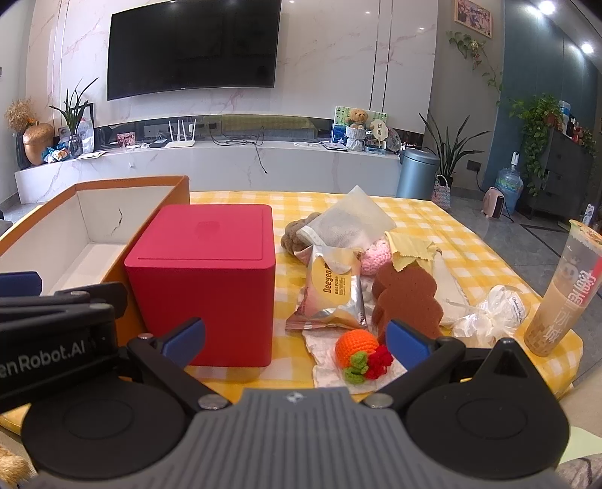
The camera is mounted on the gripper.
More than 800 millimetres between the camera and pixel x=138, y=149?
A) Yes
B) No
A
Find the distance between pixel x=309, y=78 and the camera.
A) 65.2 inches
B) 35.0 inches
A
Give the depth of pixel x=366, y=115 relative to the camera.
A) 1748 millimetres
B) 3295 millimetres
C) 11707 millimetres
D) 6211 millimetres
A
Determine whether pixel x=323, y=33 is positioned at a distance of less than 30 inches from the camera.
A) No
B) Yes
A
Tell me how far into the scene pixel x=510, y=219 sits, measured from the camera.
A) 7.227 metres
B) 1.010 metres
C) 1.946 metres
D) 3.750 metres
C
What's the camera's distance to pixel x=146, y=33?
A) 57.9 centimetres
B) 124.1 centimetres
B
